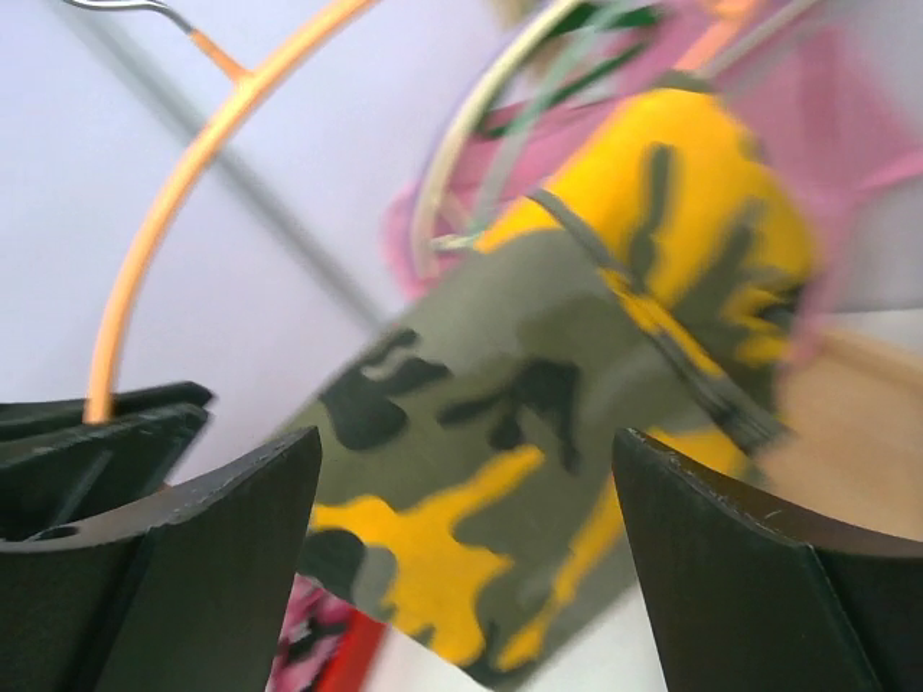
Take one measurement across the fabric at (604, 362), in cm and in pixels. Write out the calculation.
Real size ≈ 27.0 cm
Opposite edges: (353, 603), (782, 194)
Apparent size = √((782 - 353)² + (603 - 194)²) = 593 px
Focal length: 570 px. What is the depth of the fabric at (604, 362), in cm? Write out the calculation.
Distance = focal length · real size / apparent size = 570 · 27.0 / 593 = 26.0 cm
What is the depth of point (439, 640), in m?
0.303
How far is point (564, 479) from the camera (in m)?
0.272
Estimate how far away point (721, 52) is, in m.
0.424
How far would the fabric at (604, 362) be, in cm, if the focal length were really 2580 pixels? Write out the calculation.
Distance = focal length · real size / apparent size = 2580 · 27.0 / 593 = 117.5 cm
